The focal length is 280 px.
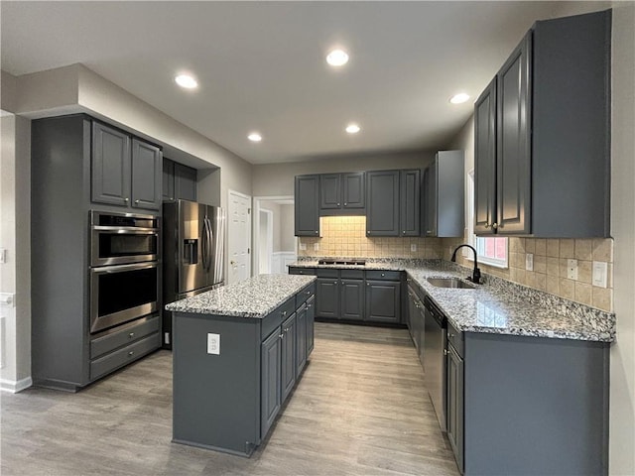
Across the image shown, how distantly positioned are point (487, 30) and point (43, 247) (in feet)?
12.8

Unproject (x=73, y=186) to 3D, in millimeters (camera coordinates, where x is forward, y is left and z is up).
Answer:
(2436, 2100, 441)

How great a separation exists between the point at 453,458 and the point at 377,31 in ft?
9.09

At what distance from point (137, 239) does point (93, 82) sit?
145 centimetres

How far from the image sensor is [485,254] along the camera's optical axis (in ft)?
9.96

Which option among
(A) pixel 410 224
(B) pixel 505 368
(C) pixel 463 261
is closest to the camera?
(B) pixel 505 368

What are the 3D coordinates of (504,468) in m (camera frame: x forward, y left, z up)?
(1.44, -0.95, -1.18)

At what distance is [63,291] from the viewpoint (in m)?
2.47

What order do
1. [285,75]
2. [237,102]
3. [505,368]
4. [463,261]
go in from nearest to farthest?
[505,368]
[285,75]
[237,102]
[463,261]

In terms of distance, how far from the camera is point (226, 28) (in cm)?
185

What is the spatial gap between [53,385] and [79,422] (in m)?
0.80

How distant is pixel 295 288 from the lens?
2.43 meters

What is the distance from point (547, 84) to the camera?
141 cm

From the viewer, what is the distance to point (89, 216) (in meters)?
2.47

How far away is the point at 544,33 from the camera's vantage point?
55.3 inches

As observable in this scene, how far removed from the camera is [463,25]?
6.00ft

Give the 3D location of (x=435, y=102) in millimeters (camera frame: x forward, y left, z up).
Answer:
(2891, -1203, 1386)

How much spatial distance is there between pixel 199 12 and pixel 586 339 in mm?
2758

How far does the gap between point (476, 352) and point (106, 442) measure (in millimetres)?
2360

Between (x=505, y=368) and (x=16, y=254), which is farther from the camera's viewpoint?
(x=16, y=254)

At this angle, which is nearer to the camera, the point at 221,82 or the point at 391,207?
the point at 221,82

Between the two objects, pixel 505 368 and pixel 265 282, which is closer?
pixel 505 368

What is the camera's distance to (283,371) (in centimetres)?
208
